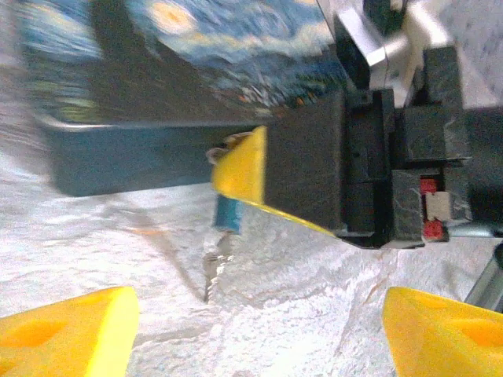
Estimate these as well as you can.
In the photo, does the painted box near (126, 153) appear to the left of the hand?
yes
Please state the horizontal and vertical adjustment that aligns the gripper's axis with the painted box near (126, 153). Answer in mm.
Shift 55 mm left and 28 mm up.
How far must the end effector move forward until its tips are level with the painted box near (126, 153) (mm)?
It's 55 mm.
